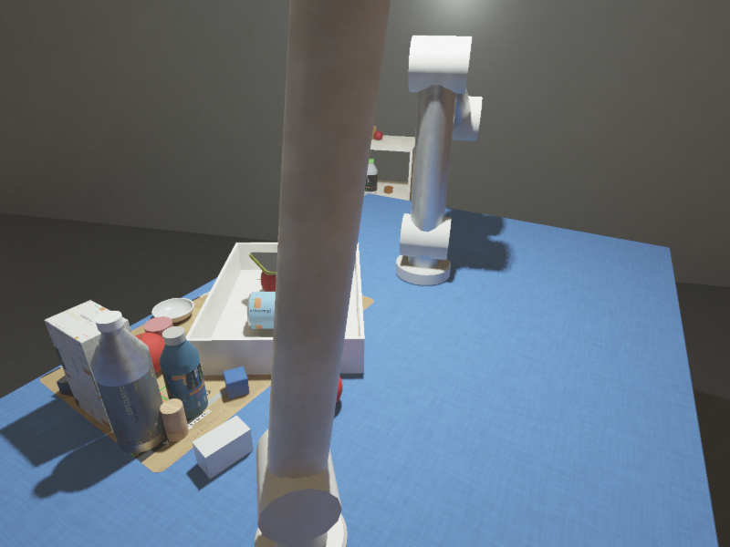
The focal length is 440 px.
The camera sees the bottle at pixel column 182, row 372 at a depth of 0.645 m.
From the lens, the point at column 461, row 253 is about 1.230 m away.
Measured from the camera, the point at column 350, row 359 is 0.770 m away.
